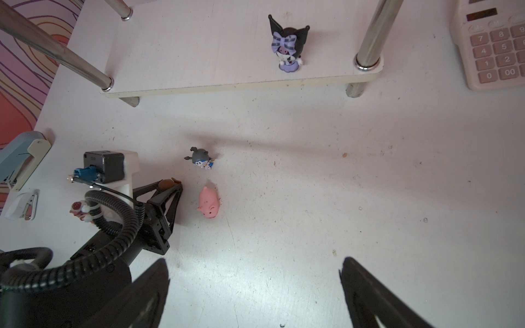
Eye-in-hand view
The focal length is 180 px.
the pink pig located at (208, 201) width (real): 3.4 centimeters
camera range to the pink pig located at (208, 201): 30.9 centimeters
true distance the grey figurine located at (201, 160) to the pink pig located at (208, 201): 6.6 centimeters
